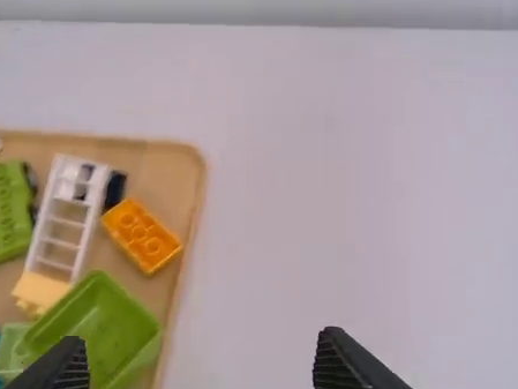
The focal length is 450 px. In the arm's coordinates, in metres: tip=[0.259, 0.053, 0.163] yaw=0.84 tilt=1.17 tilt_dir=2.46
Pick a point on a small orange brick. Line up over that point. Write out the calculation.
Small orange brick: at (141, 236)
Going straight down, the gripper lands: below the picture
Error right in the picture ≈ -0.063 m
Error up in the picture ≈ 0.161 m
Picture right, in the arm's axes = (cos(yaw), sin(yaw)) = (cos(0.84), sin(0.84)) = (0.667, 0.745)
Picture up, in the arm's axes = (-sin(yaw), cos(yaw)) = (-0.745, 0.667)
Move = error right * picture right + error up * picture up = -0.063 * (0.667, 0.745) + 0.161 * (-0.745, 0.667) = (-0.162, 0.060) m
Target = tip + move = (0.259, 0.053) + (-0.162, 0.060) = (0.097, 0.113) m
Length of the move = sqrt((-0.162)^2 + 0.060^2) = 0.173 m
Lined up to begin with (within 0.02 m)? 0.173 >= 0.02, so no
